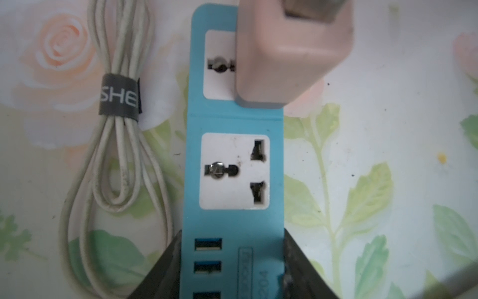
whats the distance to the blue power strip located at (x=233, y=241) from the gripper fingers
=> Approximately 0.019 m.
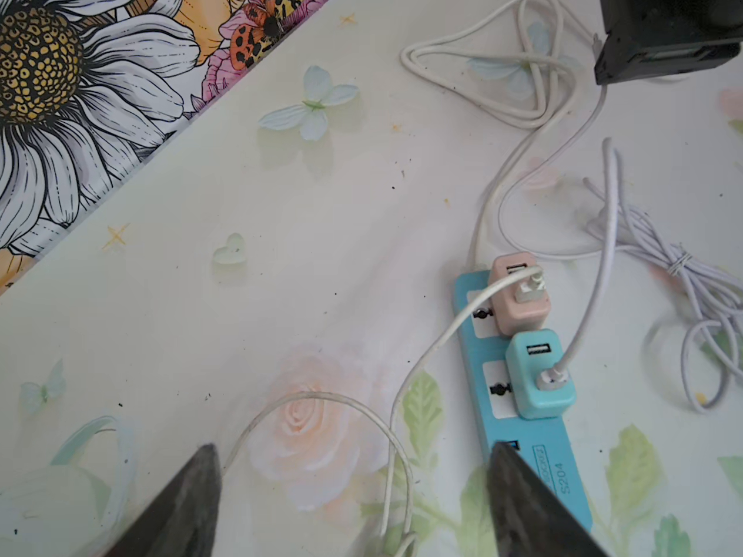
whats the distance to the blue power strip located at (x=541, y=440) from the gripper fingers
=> Approximately 0.197 m.
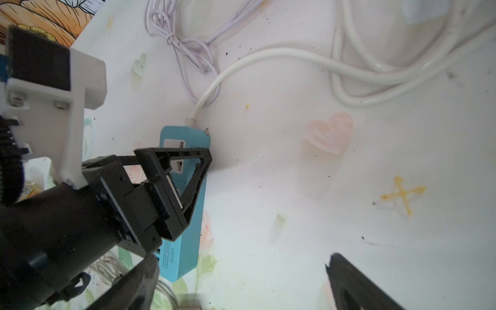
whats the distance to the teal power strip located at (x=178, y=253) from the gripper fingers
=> Approximately 0.122 m.
